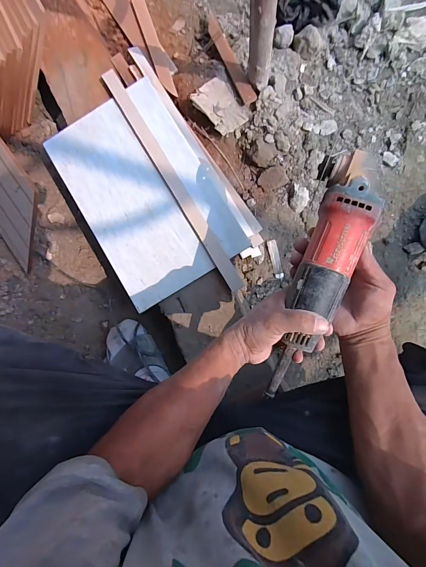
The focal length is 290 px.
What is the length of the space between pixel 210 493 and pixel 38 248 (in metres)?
0.644

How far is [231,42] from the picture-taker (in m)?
0.667

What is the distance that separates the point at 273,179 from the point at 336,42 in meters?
0.370

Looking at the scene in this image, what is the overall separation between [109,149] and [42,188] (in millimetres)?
237

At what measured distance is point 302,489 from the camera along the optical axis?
226 mm

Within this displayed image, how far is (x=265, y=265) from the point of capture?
25.42 inches

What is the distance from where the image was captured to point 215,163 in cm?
63.6

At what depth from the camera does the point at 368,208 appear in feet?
1.057

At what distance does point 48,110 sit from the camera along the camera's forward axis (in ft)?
2.301

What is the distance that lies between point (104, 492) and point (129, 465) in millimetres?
28

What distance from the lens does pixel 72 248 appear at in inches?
26.58

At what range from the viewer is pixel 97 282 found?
2.195 feet

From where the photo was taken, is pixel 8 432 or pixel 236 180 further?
pixel 236 180

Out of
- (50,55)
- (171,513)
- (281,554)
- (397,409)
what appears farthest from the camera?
(50,55)

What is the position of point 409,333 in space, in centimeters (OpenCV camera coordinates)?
(41.4, 10.5, 60.8)

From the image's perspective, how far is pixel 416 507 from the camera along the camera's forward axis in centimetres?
26.4

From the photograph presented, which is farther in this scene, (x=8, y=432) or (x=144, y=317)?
(x=144, y=317)

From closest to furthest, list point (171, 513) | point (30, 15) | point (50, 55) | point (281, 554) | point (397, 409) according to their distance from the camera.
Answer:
1. point (281, 554)
2. point (171, 513)
3. point (397, 409)
4. point (30, 15)
5. point (50, 55)

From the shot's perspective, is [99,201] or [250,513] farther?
[99,201]

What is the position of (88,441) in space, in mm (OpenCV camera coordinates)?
(-133, 169, 307)

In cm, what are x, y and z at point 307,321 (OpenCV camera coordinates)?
(10.3, 4.2, 31.6)

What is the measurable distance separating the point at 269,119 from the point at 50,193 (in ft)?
1.718

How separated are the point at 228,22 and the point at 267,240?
0.529 m
